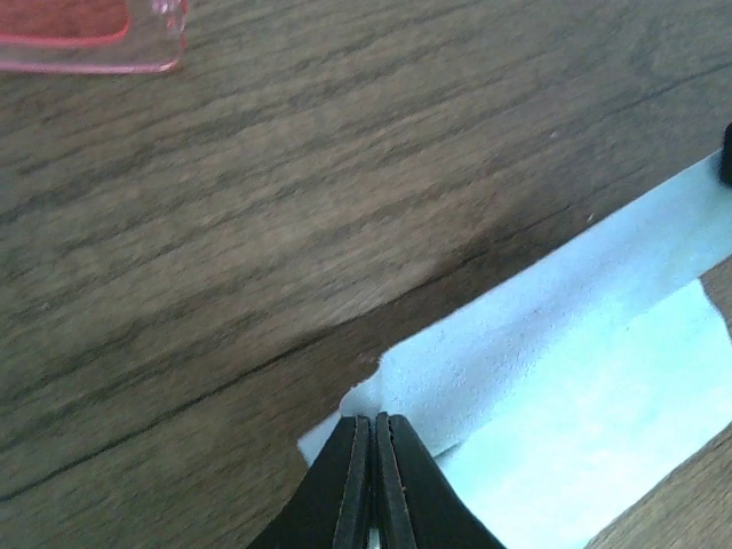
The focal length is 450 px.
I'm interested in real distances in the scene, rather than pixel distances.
Determine the distance from the spot at (120, 339) to the spot at (337, 483). Tell me briefly. Answer: Straight line: 7 centimetres.
Tell me how far into the scene the spot at (574, 122) sits, measured from the camera. Tell me briefly. Answer: Somewhere near 14 centimetres.
Using depth, how far is the spot at (156, 446) from the spot at (408, 407)? Tell me briefly. Answer: My estimate is 6 centimetres.
Estimate depth: the spot at (162, 453). Tell me briefly. Answer: Roughly 11 centimetres from the viewpoint.
The spot at (408, 407): more than 5 centimetres from the lens or not? Answer: Yes
Let me check the distance from the spot at (162, 453) to the spot at (201, 366). Tell me briefly. Answer: Roughly 2 centimetres.
